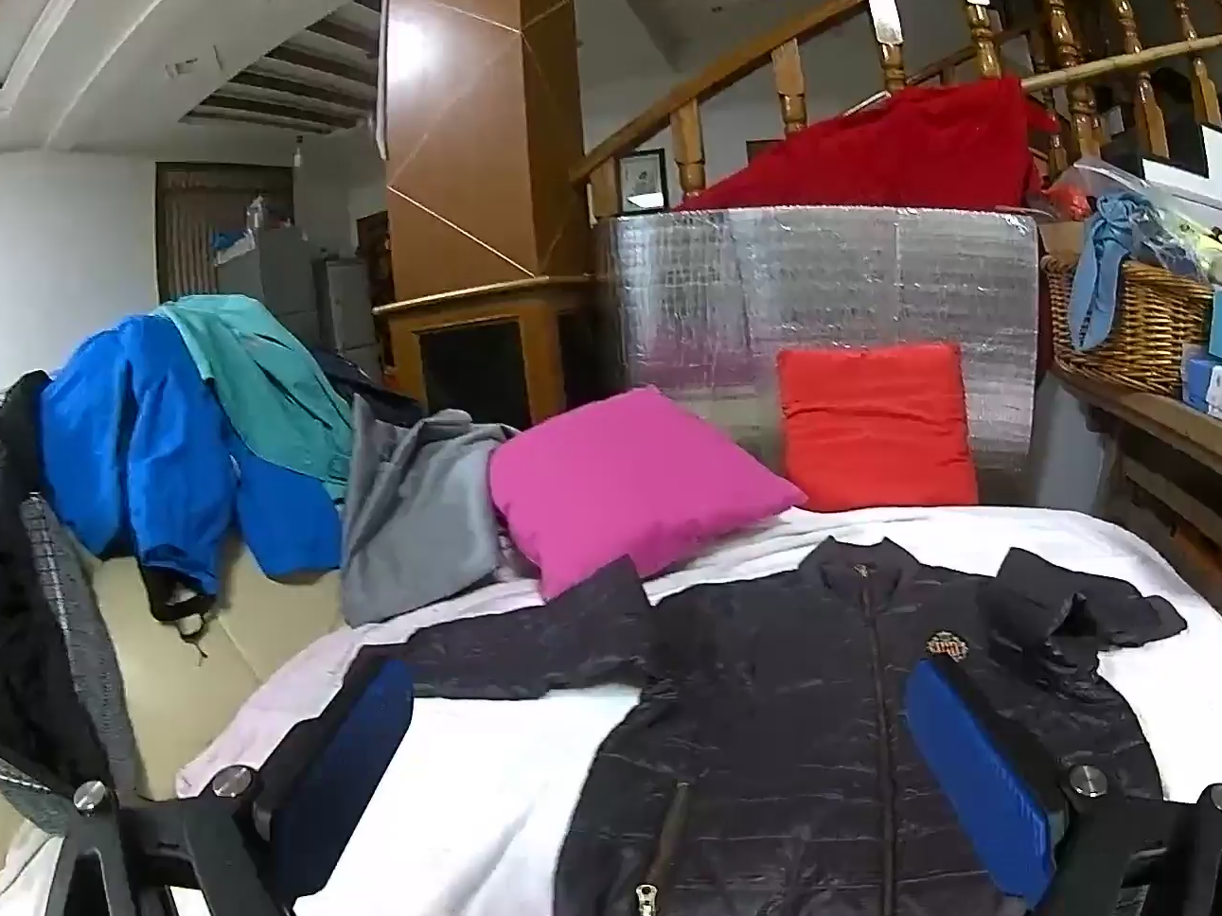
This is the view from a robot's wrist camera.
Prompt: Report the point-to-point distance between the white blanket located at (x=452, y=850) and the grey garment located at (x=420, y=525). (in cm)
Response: 54.3 centimeters

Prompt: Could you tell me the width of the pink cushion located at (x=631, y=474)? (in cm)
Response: 36.0 centimeters

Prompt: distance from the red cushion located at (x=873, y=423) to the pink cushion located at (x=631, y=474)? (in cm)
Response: 55.7 centimeters

